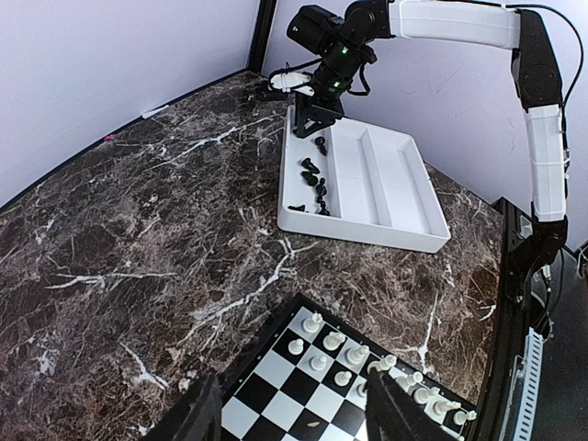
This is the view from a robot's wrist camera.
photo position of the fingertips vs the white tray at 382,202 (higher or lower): lower
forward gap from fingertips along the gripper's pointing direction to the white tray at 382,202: 39.5 cm
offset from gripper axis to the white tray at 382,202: 14.8 cm to the right / 8.2 cm down
